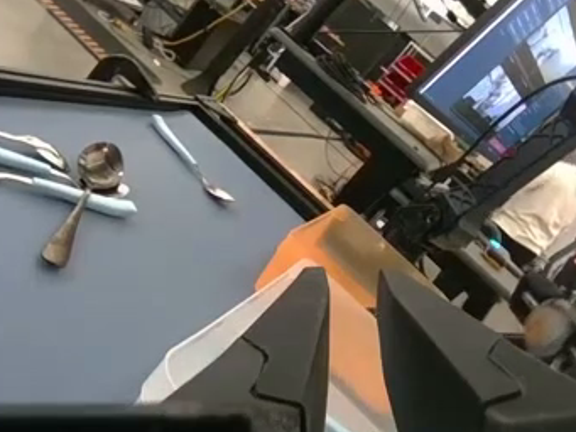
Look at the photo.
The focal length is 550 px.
Of the point at 161,156 and the point at 244,363, nearest the camera position is the point at 244,363.
In this image, the depth of the point at 475,135 is roughly 1196 mm.
Along the camera's viewing axis, the point at 288,228 is 710 mm out.
Between the point at 222,294 and the point at 198,63, the lens is nearest to the point at 222,294.
As far as I can tell, the point at 198,208 is 574 mm from the camera.
The 3D distance between the point at 244,363 and the point at 198,63 comes to 3648 mm.
